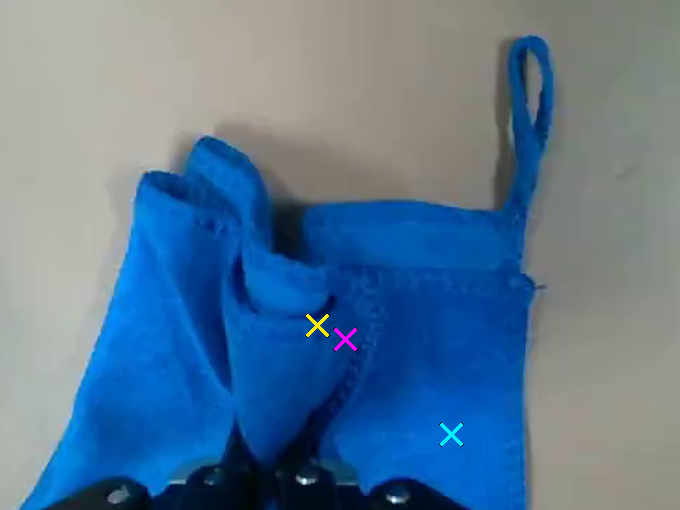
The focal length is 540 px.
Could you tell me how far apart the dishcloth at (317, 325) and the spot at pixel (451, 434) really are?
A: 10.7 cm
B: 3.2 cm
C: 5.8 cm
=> C
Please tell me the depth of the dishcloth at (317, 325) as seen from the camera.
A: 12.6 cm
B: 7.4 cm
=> A
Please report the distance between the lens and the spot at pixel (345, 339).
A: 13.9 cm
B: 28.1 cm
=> A
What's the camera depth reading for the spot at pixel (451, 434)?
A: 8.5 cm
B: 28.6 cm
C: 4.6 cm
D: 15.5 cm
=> D
